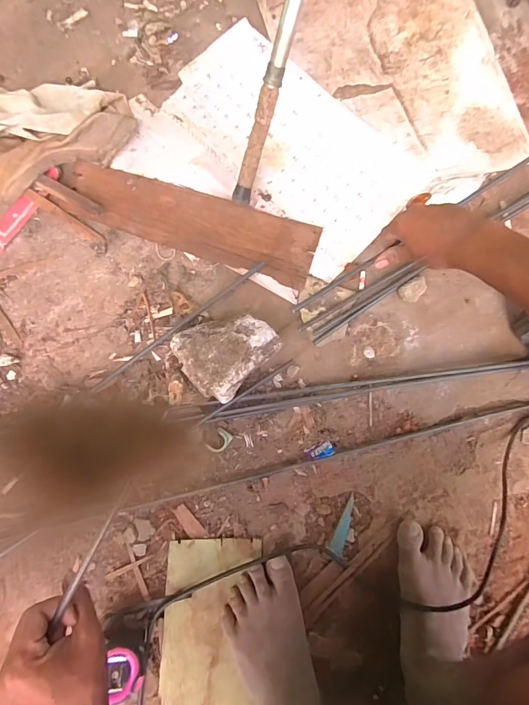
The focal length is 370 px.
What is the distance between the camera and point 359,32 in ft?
2.10

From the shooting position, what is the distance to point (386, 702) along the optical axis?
1.672ft

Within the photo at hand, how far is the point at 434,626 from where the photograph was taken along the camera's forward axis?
479mm

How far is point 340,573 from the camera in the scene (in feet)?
1.73

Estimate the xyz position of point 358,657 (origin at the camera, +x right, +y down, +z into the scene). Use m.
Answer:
(0.132, 0.430, 0.522)

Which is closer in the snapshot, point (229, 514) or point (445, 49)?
point (229, 514)

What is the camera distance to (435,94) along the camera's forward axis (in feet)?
2.08

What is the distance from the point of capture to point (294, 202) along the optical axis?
0.60 meters

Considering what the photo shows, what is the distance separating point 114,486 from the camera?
0.52 metres

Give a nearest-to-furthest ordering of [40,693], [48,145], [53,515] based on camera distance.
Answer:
[40,693] → [53,515] → [48,145]

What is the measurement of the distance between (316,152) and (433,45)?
29.8cm

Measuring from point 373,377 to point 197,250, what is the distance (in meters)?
0.34

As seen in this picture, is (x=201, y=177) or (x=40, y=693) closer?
(x=40, y=693)

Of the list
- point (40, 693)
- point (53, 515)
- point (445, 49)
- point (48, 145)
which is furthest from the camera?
point (445, 49)

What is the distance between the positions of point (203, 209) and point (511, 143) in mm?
527

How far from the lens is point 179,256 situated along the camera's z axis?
57.3 centimetres

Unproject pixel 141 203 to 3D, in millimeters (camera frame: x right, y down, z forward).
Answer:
(-192, -234, 581)

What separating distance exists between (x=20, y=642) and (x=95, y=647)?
6.3cm

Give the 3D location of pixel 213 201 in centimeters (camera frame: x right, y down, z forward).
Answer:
(-8.0, -23.7, 58.3)

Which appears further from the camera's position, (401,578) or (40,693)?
(401,578)

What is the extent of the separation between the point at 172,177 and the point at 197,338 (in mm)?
288

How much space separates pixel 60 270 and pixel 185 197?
0.22m

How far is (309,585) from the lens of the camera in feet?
1.72
